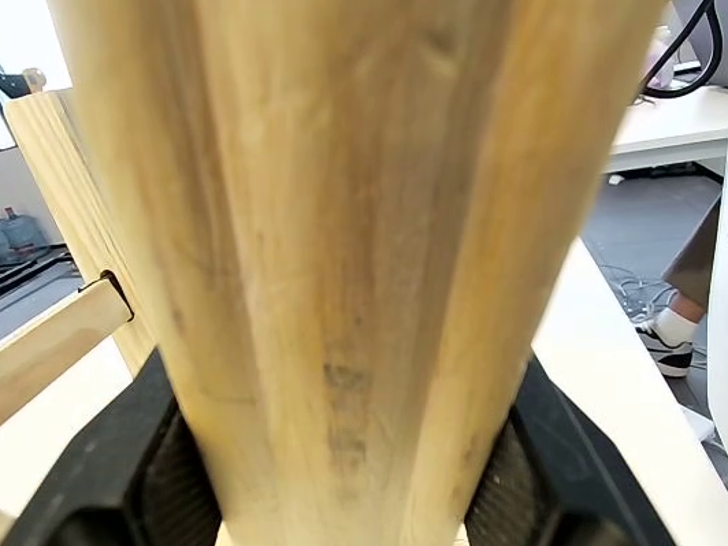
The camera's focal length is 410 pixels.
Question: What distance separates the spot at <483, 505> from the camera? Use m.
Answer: around 0.066 metres

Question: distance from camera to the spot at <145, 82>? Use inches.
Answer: around 1.8 inches

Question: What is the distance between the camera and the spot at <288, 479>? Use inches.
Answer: around 2.5 inches

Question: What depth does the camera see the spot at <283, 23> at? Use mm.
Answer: around 39 millimetres

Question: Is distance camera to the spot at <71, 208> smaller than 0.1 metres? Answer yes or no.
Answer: no

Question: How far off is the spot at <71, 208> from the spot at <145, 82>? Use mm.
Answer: around 240 millimetres

